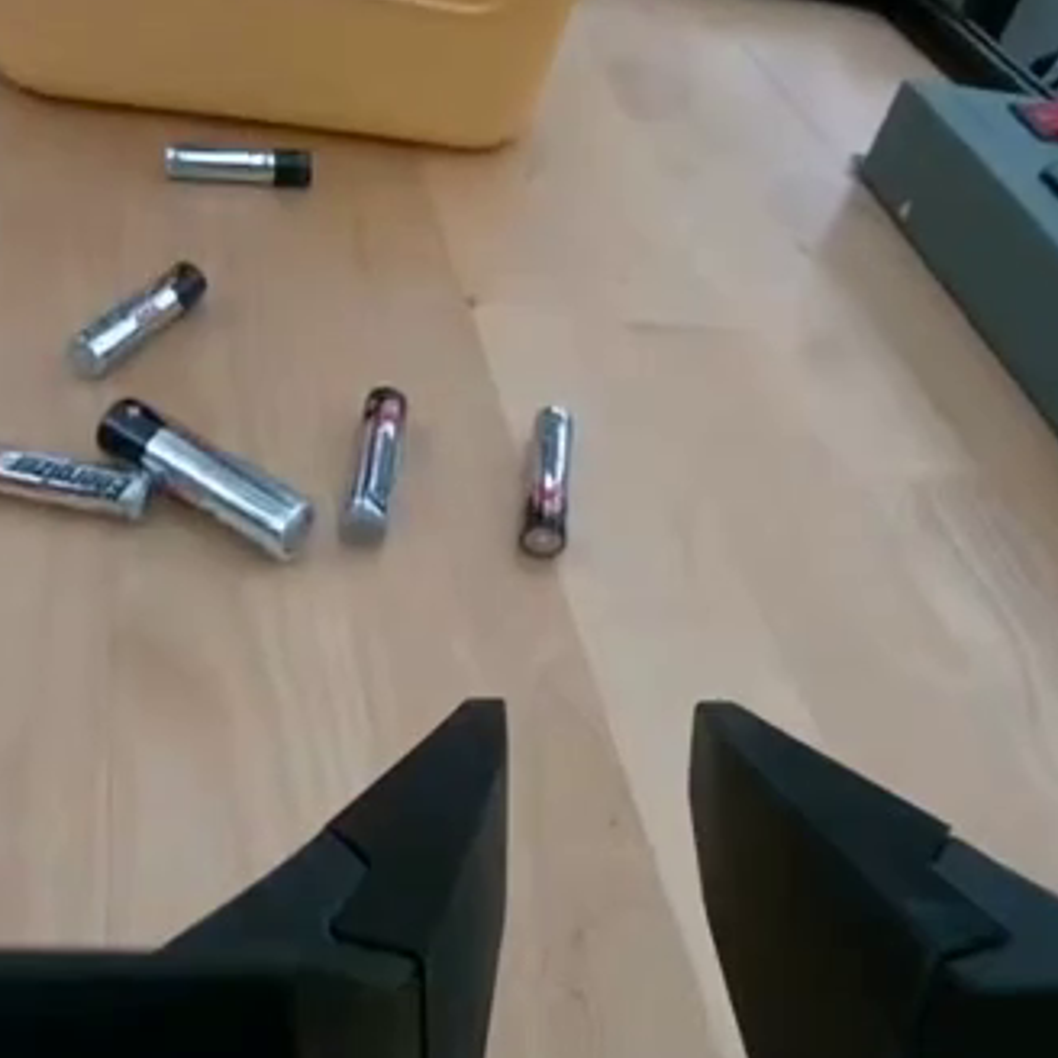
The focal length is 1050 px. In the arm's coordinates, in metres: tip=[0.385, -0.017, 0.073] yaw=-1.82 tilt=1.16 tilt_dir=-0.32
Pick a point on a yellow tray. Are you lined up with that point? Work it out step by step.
Yellow tray: pixel (382, 49)
Going straight down, the gripper lands at: (488, 1028)
Error right in the picture ≈ -0.046 m
Error up in the picture ≈ 0.265 m
Picture right, in the arm's axes = (cos(yaw), sin(yaw)) = (cos(-1.82), sin(-1.82)) = (-0.247, -0.969)
Picture up, in the arm's axes = (-sin(yaw), cos(yaw)) = (0.969, -0.247)
Move = error right · picture right + error up · picture up = -0.046 · (-0.247, -0.969) + 0.265 · (0.969, -0.247) = (0.268, -0.021) m
Goal = tip + move = (0.385, -0.017) + (0.268, -0.021) = (0.653, -0.038) m
Distance to move = √(0.268² + (-0.021)²) = 0.269 m
Lined up (within 0.02 m)? 0.269 ≥ 0.02, so no
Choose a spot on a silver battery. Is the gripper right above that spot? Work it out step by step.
Silver battery: pixel (211, 479)
Going straight down, the gripper lands at: (488, 1028)
Error right in the picture ≈ -0.063 m
Error up in the picture ≈ 0.101 m
Picture right, in the arm's axes = (cos(yaw), sin(yaw)) = (cos(-1.82), sin(-1.82)) = (-0.247, -0.969)
Picture up, in the arm's axes = (-sin(yaw), cos(yaw)) = (0.969, -0.247)
Move = error right · picture right + error up · picture up = -0.063 · (-0.247, -0.969) + 0.101 · (0.969, -0.247) = (0.113, 0.036) m
Goal = tip + move = (0.385, -0.017) + (0.113, 0.036) = (0.498, 0.019) m
Distance to move = √(0.113² + 0.036²) = 0.119 m
Lined up (within 0.02 m)? 0.119 ≥ 0.02, so no
